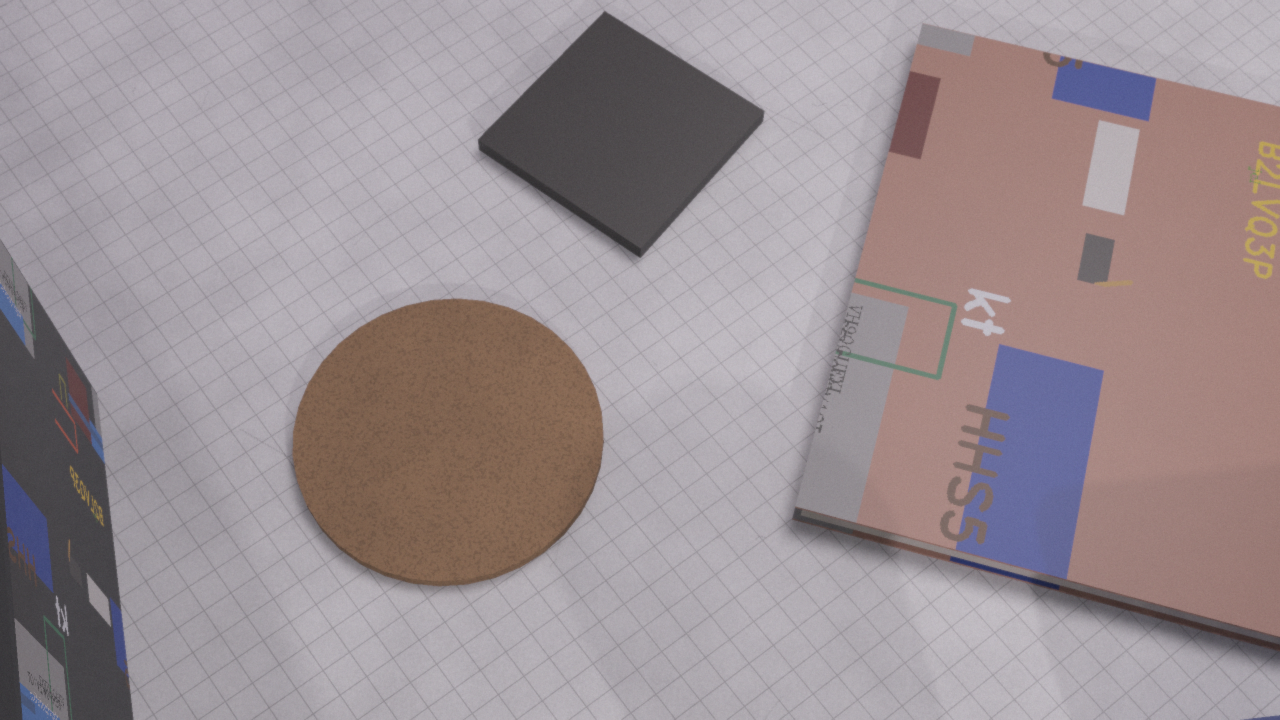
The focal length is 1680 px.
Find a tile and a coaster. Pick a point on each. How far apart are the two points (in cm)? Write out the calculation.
Tile: pixel (621, 132), depth ~ 50.9 cm
Coaster: pixel (448, 442), depth ~ 46.3 cm
Difference in the image plane ~ 10.3 cm
Depth difference = 50.9 - 46.3 = 4.6 cm
Straight-line distance = sqrt(difference in the image plane**2 + depth difference**2) = sqrt(10.3**2 + 4.6**2) = 11.3 cm
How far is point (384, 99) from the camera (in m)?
0.520
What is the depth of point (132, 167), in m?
0.507
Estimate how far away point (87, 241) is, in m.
0.495
